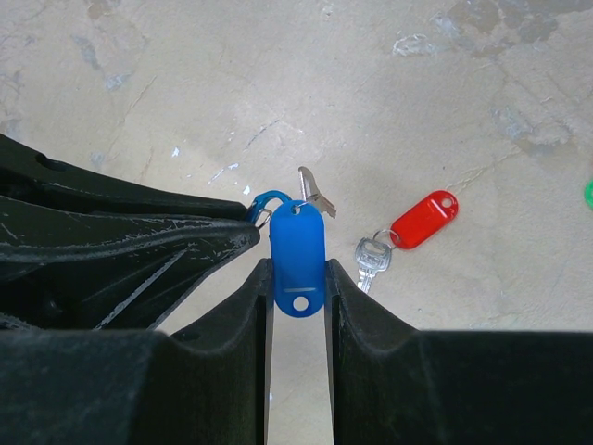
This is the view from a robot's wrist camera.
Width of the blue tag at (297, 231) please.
The blue tag at (297, 231) is approximately 0.021 metres in width.
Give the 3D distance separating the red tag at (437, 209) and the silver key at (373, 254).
The 3D distance between the red tag at (437, 209) and the silver key at (373, 254) comes to 0.052 metres.
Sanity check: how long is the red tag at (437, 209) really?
Lengthwise, the red tag at (437, 209) comes in at around 0.049 metres.
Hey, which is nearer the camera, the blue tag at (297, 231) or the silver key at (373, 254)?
Between the blue tag at (297, 231) and the silver key at (373, 254), the one more in the foreground is the blue tag.
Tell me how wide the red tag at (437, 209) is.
Side to side, the width of the red tag at (437, 209) is about 0.021 metres.
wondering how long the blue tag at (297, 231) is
In the real world, the longest dimension of the blue tag at (297, 231) is about 0.048 metres.
